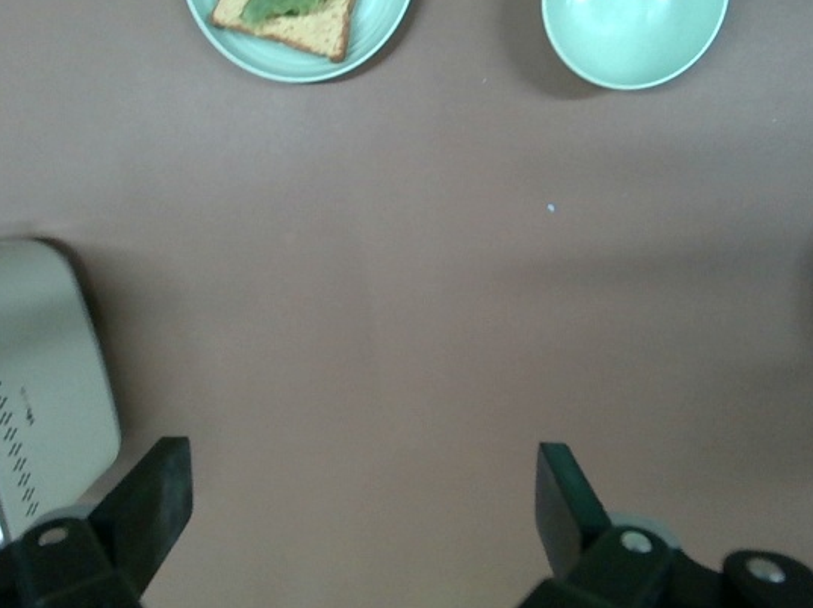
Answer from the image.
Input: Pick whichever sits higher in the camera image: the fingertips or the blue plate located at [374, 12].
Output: the blue plate located at [374, 12]
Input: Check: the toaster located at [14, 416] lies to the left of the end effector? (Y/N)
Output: Y
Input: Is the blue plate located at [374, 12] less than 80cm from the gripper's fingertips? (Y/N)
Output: Y
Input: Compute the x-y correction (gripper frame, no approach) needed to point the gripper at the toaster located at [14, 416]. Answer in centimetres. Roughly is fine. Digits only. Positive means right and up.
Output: (-29, -9)
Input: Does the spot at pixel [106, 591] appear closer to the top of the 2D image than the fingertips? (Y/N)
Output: N
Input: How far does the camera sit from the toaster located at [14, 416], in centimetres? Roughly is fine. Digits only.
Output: 46
